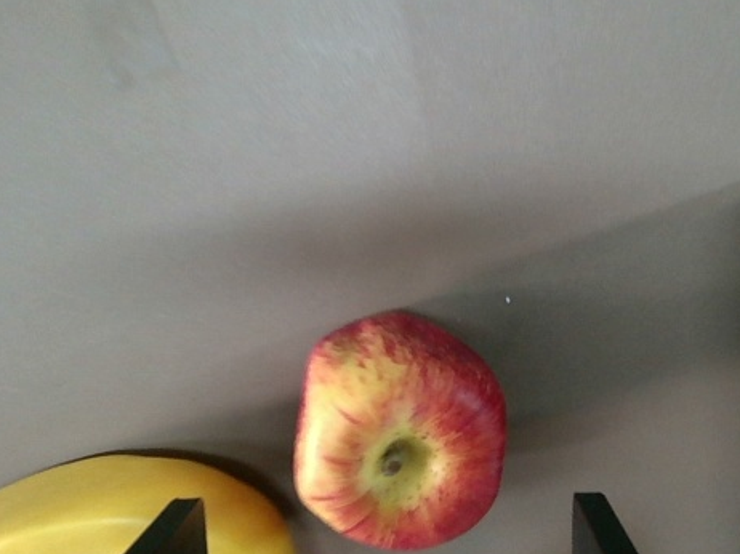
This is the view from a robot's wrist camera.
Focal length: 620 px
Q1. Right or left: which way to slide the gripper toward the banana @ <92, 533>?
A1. Left

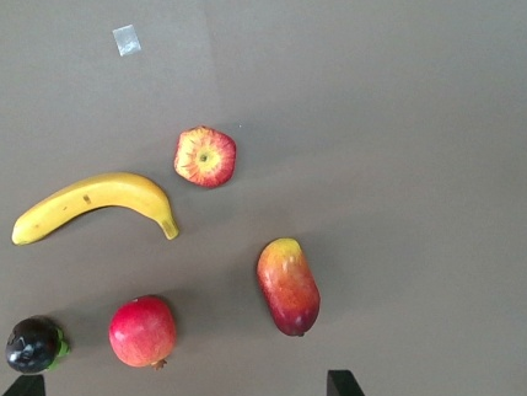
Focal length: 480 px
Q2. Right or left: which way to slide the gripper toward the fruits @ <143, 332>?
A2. Left

